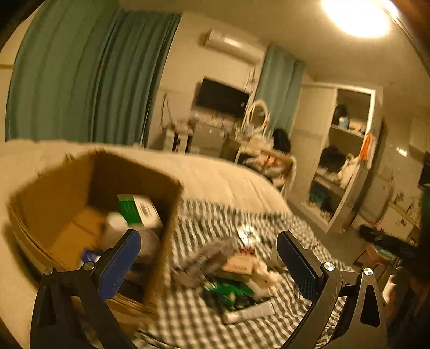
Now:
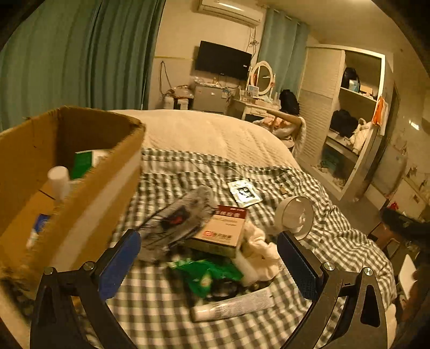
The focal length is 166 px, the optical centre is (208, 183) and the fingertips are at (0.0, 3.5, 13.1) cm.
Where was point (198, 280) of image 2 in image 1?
[226, 296]
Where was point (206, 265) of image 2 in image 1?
[230, 287]
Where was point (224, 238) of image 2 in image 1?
[242, 269]
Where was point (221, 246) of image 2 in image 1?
[240, 274]
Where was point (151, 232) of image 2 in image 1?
[190, 265]
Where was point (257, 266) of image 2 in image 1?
[262, 287]
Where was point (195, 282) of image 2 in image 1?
[225, 297]
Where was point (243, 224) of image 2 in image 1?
[253, 259]
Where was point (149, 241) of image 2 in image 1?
[188, 272]
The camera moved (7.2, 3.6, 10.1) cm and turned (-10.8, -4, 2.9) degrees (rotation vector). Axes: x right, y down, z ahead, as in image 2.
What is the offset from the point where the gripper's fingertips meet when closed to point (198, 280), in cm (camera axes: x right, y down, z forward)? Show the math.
Same point in image 1: (226, 296)
Lens distortion: too large to triangulate
Depth by eye ≈ 17.0 cm
Right of the camera ≈ -1.2 cm
Down from the camera ≈ 11.4 cm
Offset = (right, down, depth) - fingertips = (-1.2, 11.4, 17.0) - (0.0, 3.5, 13.1) = (-1.2, 7.9, 3.9) cm
Is that point where the fingertips would close? no
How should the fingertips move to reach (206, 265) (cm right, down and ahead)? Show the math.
Same point in image 1: (230, 287)
Lens distortion: too large to triangulate
Depth by eye ≈ 18.6 cm
Right of the camera ≈ -0.2 cm
Down from the camera ≈ 10.0 cm
Offset = (right, down, depth) - fingertips = (-0.2, 10.0, 18.6) - (0.0, 3.5, 13.1) = (-0.2, 6.5, 5.5) cm
Is that point where the fingertips would close? no
